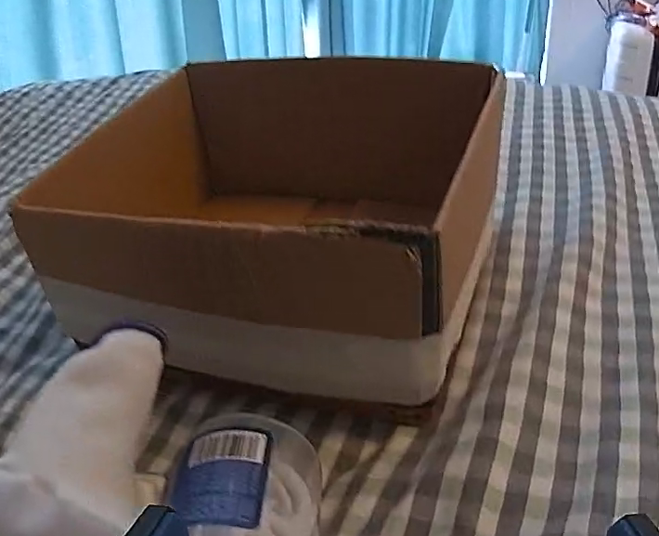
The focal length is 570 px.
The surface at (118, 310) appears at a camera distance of 26.3 centimetres.
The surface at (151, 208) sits 36.9 centimetres from the camera.
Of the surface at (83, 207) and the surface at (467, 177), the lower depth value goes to the surface at (467, 177).
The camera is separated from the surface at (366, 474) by 23.1 centimetres.
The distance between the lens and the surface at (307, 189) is 40.9 centimetres.
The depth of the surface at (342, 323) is 21.9 centimetres.
